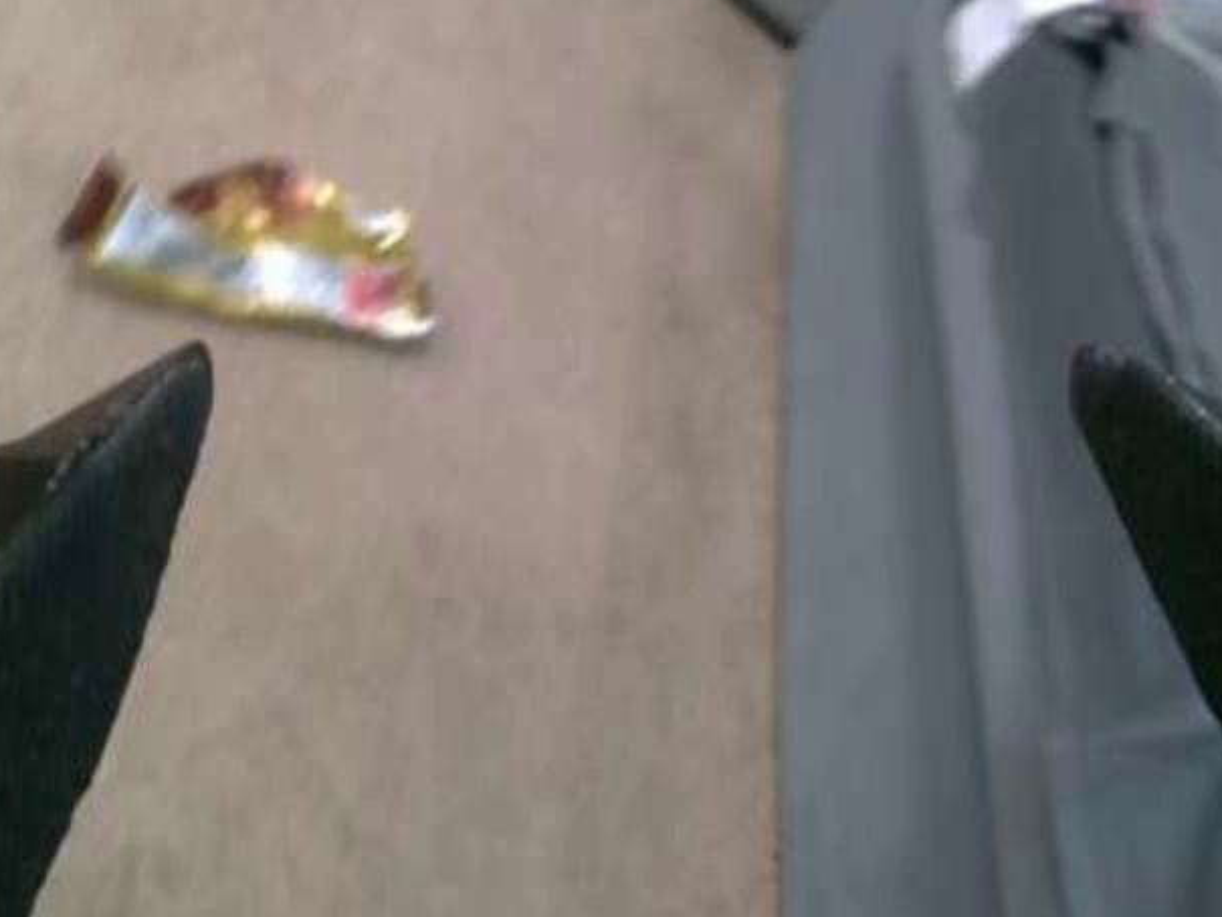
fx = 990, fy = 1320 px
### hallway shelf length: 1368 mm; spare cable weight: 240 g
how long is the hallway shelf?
1368 mm

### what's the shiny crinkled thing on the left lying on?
a beige surface

### what length is the yellow wrapper at (253, 253)
(in m) Tell me briefly.
That's around 0.210m.

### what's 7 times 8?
56

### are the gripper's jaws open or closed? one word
open

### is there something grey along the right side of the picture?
yes, there's grey material along the right side.

